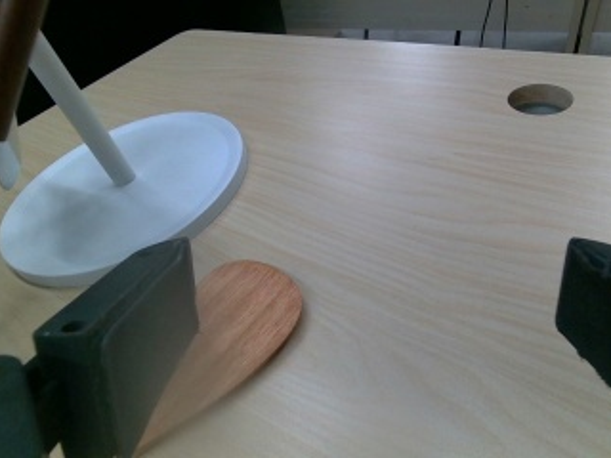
The wooden spatula at pixel (241, 323) — depth (millimetres)? Reply in plain English.
234 millimetres from the camera.
The spot at (107, 180) is how far from the camera (millimetres)? Reply in plain English.
That's 370 millimetres.
The spot at (170, 277) — depth (millimetres)? Reply in plain English.
I'd say 83 millimetres.
Which is further off, the spot at (554, 207) or the spot at (514, 329)? Reply in plain English.
The farther one is the spot at (554, 207).
